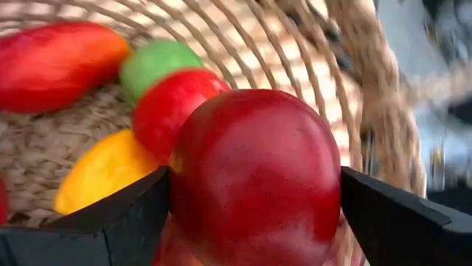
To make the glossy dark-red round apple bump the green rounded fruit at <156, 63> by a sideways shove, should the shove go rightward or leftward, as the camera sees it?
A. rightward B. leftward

B.

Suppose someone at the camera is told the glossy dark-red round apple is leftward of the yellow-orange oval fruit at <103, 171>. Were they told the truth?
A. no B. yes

A.

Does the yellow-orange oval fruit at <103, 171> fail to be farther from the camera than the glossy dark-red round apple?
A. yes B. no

B.

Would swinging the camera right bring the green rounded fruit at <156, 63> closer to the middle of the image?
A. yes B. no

B.

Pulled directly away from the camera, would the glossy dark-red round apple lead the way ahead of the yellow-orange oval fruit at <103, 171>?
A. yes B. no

B.

